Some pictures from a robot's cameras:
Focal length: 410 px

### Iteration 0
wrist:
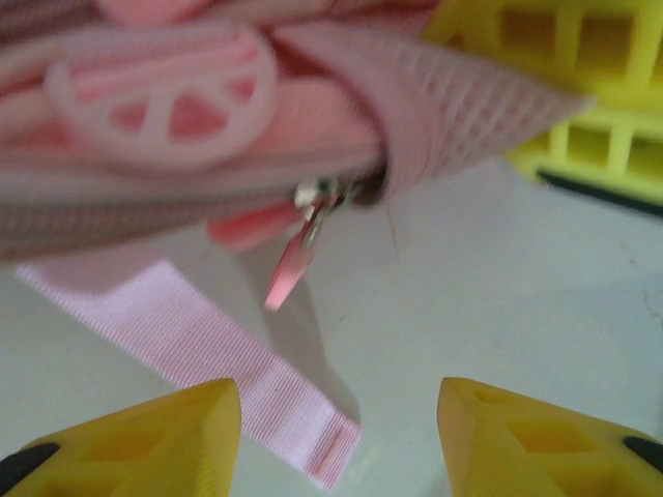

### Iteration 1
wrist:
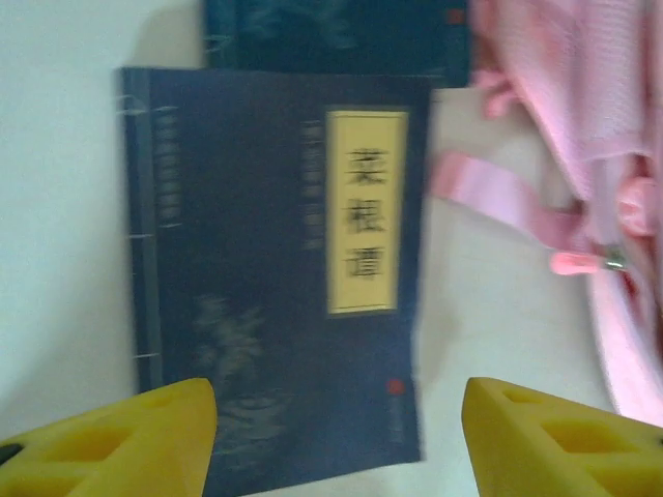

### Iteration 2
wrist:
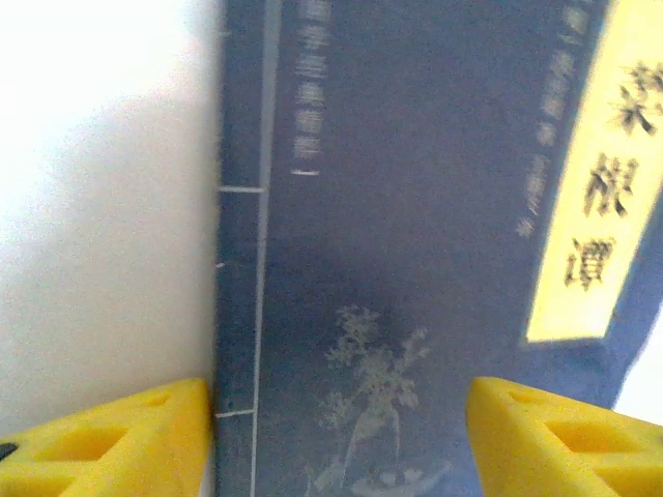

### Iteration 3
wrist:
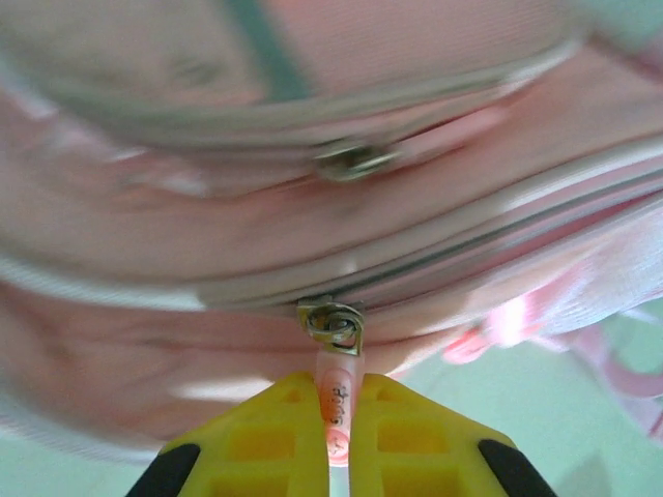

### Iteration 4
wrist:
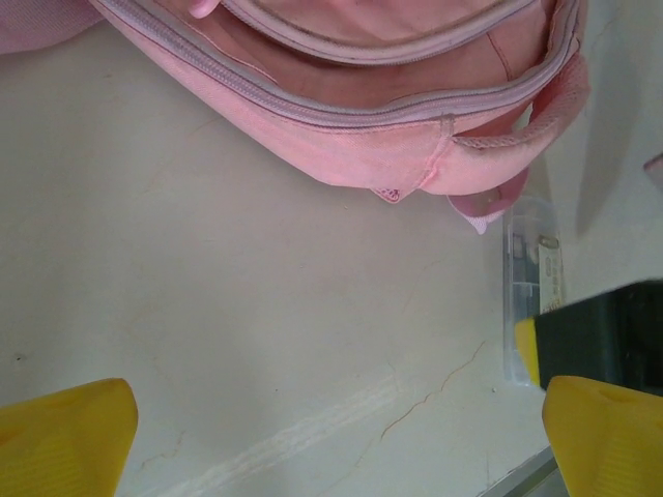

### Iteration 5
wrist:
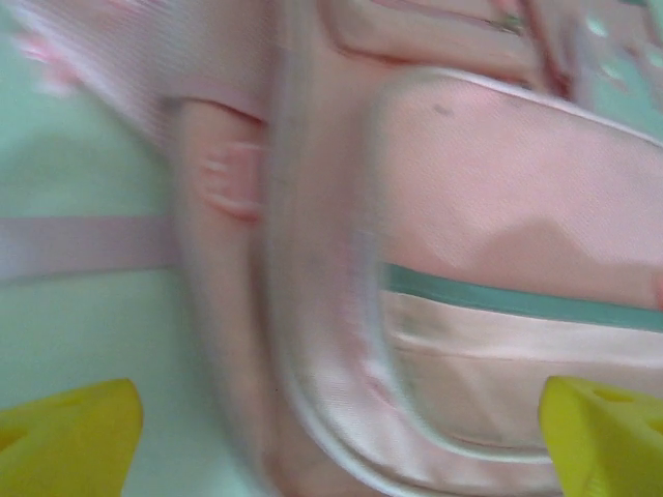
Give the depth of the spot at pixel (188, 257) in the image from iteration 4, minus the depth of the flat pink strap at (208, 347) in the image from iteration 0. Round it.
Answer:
0.04 meters
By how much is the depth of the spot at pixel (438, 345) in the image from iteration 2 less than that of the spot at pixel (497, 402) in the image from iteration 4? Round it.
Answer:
0.16 meters
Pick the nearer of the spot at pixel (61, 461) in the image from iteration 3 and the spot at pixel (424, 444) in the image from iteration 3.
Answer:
the spot at pixel (424, 444) in the image from iteration 3
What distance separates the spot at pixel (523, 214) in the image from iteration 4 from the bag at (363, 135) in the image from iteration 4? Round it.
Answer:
0.18 meters
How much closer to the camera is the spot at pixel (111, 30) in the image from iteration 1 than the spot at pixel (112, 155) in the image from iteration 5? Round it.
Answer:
0.03 meters
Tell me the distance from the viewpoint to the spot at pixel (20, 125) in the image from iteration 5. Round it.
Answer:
0.18 meters
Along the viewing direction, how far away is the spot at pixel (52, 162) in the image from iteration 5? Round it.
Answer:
0.18 meters
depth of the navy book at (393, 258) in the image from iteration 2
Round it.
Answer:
0.09 meters
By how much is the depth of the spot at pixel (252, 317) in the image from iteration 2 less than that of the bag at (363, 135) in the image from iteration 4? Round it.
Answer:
0.10 meters
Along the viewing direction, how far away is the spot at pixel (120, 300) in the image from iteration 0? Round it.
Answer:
0.15 meters
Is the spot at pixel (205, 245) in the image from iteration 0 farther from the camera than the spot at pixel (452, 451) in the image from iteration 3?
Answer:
yes
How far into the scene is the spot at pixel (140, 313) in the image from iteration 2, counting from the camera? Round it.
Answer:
0.08 meters
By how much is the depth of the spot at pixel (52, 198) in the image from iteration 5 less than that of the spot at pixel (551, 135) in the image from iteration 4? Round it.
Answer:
0.04 meters
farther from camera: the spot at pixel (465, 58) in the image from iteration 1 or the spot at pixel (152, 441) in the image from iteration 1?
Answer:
the spot at pixel (465, 58) in the image from iteration 1
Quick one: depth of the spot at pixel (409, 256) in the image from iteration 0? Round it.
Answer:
0.20 meters
